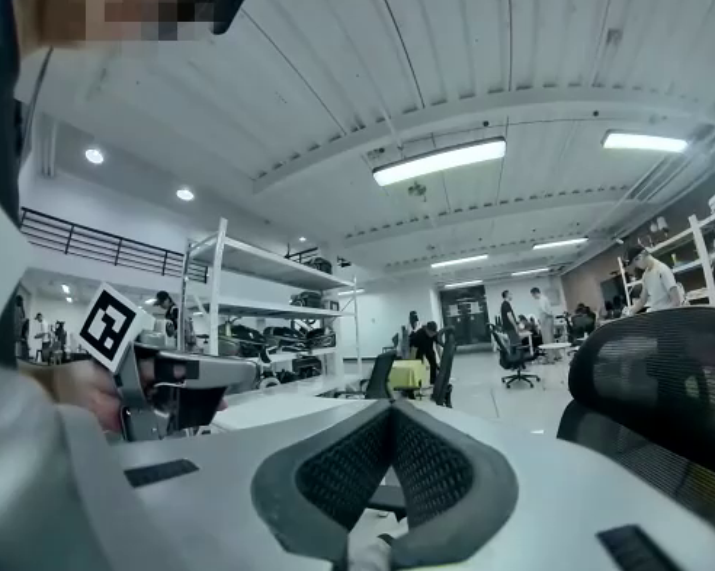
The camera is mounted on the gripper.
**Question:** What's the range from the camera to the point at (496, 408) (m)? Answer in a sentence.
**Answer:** I'd estimate 2.19 meters.

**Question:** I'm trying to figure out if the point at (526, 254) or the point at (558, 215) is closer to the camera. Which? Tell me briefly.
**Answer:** Closer: the point at (558, 215)

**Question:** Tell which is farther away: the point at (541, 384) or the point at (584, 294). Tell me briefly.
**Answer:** Farther: the point at (584, 294)

